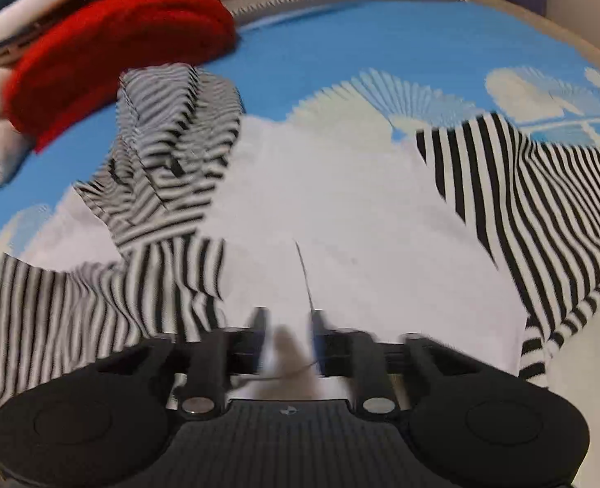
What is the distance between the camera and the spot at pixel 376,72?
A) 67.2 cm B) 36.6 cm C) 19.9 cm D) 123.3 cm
B
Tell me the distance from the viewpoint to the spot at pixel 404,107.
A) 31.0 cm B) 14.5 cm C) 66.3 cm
A
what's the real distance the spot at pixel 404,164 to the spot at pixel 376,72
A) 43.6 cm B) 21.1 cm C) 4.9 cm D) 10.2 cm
B
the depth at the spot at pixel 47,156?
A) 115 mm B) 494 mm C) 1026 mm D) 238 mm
B
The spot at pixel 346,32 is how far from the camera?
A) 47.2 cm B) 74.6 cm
A
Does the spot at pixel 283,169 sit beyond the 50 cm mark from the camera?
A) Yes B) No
B
